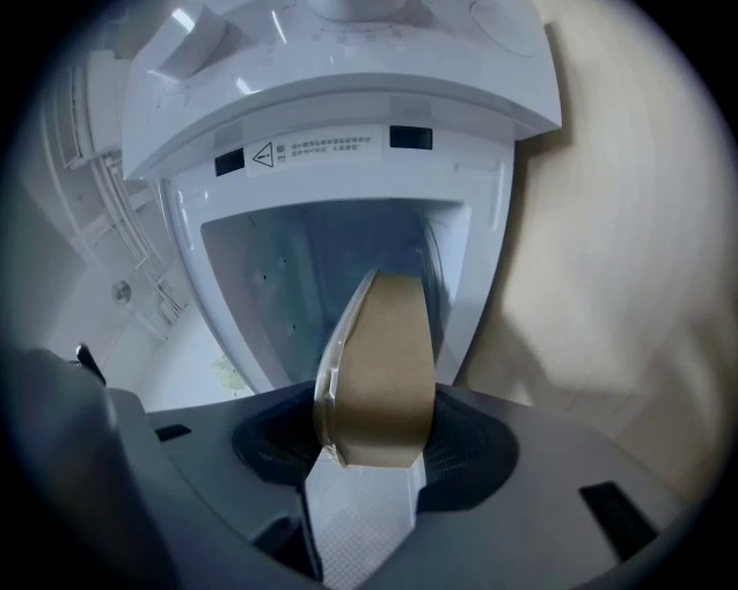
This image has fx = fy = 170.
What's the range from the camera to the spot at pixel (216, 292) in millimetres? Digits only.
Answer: 117
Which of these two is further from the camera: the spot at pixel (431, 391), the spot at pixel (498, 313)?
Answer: spot at pixel (498, 313)
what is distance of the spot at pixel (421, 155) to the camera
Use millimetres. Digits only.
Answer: 78
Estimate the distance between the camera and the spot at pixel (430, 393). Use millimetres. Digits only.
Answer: 66
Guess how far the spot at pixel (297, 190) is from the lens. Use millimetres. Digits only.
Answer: 87
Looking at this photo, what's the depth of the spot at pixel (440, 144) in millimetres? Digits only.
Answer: 74
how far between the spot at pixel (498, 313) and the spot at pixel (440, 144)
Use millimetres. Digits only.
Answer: 134
